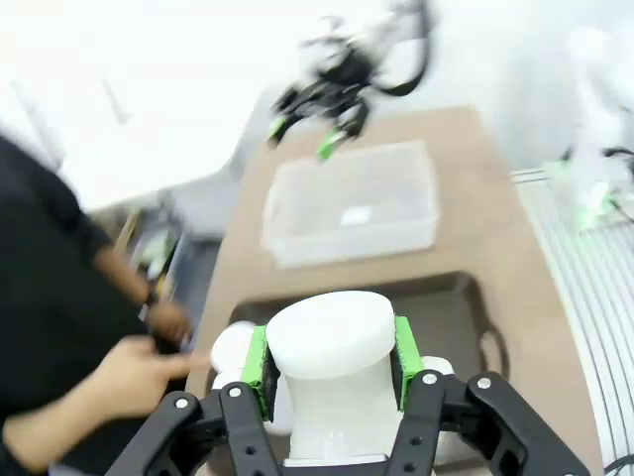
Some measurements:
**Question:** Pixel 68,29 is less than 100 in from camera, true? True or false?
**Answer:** true

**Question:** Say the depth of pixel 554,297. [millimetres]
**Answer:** 458 mm, roughly.

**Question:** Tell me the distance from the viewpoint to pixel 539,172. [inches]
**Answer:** Around 33.6 in.

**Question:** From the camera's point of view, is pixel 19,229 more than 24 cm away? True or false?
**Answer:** true

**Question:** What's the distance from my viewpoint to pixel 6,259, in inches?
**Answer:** Around 13.1 in.

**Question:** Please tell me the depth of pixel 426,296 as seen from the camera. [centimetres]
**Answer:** About 51.4 cm from the camera.

